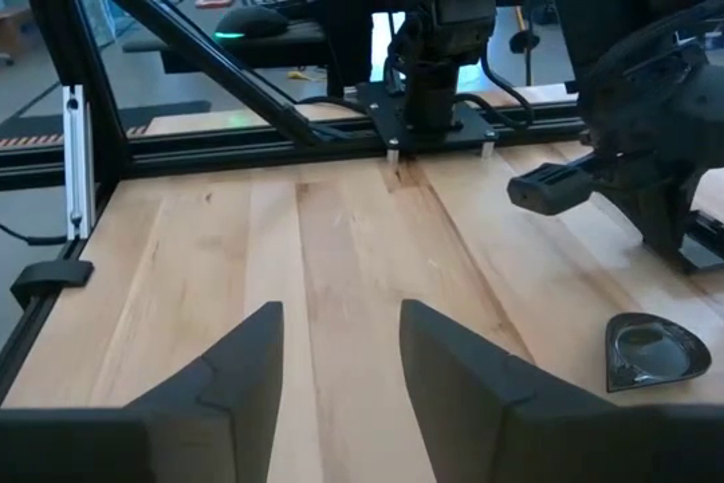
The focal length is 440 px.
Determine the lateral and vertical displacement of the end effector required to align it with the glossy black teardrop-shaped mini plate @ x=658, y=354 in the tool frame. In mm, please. right: 198 mm; down: 95 mm
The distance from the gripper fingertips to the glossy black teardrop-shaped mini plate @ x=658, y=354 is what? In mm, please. around 250 mm
